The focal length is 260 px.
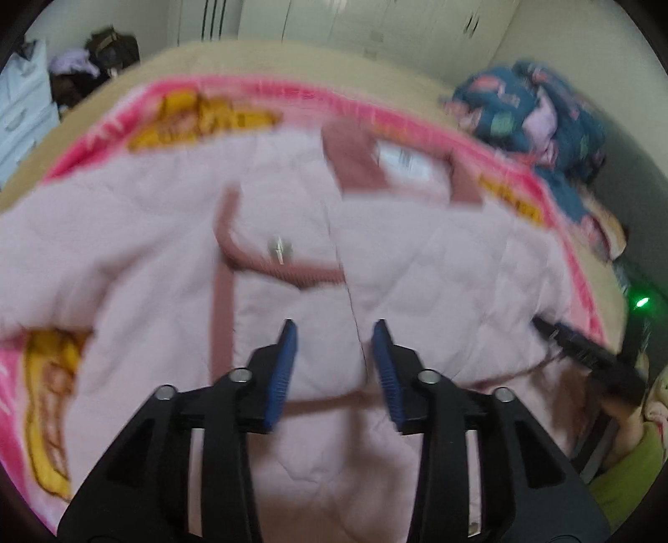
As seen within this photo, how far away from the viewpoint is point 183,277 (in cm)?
14.8

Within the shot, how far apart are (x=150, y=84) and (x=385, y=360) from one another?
64.7 cm

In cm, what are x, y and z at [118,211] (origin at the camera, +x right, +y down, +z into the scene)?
(-17.0, -4.3, 14.7)

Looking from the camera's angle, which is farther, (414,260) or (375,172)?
(375,172)

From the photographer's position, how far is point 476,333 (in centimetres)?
15.5

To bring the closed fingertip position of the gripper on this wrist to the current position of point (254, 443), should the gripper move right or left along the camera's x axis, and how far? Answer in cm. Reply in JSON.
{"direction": "left", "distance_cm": 4.3}

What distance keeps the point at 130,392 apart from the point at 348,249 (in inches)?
6.46

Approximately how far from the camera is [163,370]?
0.11 m

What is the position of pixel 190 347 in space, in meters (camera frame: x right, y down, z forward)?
(-0.084, 0.048, 0.128)

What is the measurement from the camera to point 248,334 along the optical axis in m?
0.13

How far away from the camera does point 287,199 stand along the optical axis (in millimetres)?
186

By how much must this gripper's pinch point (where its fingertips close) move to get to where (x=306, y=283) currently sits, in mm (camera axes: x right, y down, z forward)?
(-15, -25, 17)

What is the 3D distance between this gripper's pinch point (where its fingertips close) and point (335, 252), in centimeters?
5.4

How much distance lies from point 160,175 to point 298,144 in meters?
0.15

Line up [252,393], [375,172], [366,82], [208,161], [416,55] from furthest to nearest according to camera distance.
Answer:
[416,55], [366,82], [375,172], [208,161], [252,393]

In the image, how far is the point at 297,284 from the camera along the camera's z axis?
14.7 centimetres

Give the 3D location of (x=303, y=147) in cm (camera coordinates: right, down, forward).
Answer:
(-3.3, -12.7, 25.5)

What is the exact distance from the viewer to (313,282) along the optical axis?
0.486ft

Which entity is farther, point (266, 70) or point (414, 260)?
point (266, 70)

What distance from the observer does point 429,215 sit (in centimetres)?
20.7

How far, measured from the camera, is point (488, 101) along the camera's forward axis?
58.9cm

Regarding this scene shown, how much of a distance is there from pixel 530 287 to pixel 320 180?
237 millimetres

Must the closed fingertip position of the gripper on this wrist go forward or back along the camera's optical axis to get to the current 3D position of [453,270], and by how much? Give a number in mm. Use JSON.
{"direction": "forward", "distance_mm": 46}

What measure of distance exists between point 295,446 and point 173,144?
0.34 metres

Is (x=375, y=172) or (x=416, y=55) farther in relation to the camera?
(x=416, y=55)

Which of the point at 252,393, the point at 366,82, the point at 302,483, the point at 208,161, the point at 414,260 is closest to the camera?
the point at 252,393

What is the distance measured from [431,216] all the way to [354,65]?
3.251 feet
